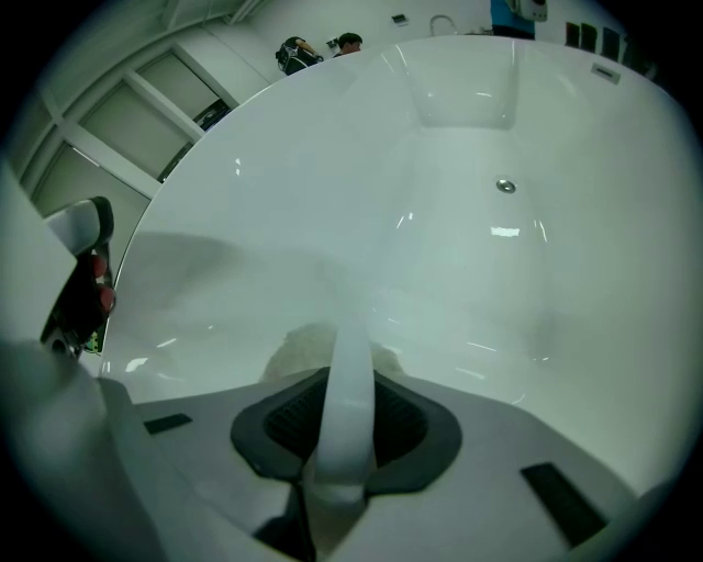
Prompt: Need depth of point x=487, y=311 from the camera. Answer in a sentence.
Response: From where the picture was taken, point x=487, y=311 is about 307 mm away.

Prompt: Which is farther from the spot the photo was taken from, point x=459, y=379 or point x=428, y=287? Answer in a sentence.
Response: Of point x=459, y=379 and point x=428, y=287, the one with the larger depth is point x=428, y=287.

Prompt: Tell me whether point x=412, y=238 is closer to the camera than point x=358, y=305. True or false?
Response: false

